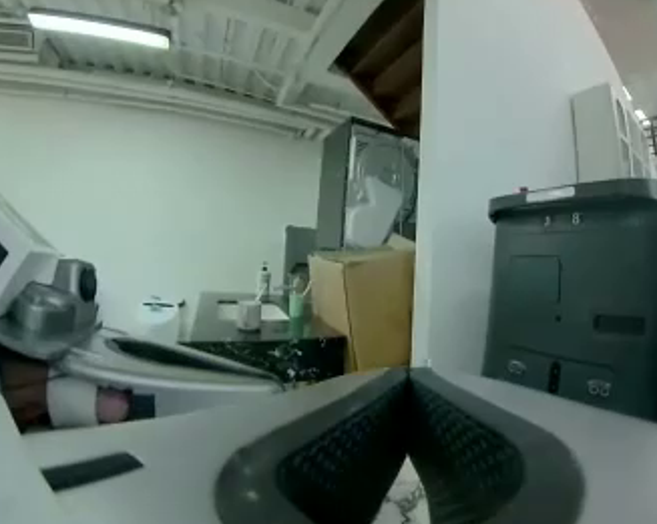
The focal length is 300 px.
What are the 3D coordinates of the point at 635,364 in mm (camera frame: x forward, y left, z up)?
(429, -627, -250)

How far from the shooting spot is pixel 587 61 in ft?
4.855

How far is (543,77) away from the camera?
119.8cm

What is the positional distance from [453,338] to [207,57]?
3.273 metres

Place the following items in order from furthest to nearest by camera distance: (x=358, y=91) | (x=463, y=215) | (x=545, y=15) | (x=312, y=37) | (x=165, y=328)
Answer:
(x=165, y=328)
(x=358, y=91)
(x=312, y=37)
(x=545, y=15)
(x=463, y=215)

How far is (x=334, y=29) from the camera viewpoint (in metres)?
1.767

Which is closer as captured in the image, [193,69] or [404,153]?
[404,153]

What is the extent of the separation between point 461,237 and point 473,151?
0.343 m

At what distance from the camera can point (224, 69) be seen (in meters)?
2.832

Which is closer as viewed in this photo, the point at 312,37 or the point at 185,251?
the point at 312,37

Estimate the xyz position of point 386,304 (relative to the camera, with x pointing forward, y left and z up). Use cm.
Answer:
(106.1, -20.1, -15.2)

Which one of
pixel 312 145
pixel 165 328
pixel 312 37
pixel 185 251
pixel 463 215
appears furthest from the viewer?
pixel 312 145

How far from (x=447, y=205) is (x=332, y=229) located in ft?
3.462

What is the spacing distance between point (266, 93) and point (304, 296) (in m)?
2.824

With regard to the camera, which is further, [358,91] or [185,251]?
[185,251]

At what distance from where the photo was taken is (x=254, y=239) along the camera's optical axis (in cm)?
348.2

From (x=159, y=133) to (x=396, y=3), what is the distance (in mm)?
2775

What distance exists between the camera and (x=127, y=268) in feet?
10.026

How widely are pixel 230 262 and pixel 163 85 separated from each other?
1991mm

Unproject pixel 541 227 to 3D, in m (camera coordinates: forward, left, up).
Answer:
(0.649, -0.541, 0.078)

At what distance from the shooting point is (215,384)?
0.135 metres

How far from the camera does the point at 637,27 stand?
2002 mm

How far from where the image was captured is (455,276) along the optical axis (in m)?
0.986
